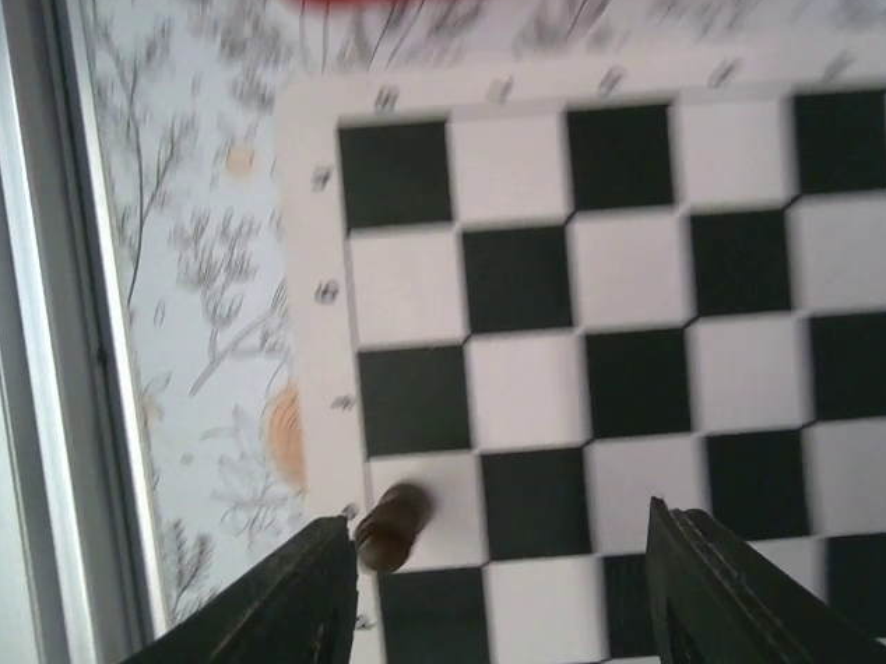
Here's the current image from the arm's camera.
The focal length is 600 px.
| lateral move to align with the board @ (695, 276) | 2.3 in to the right. |
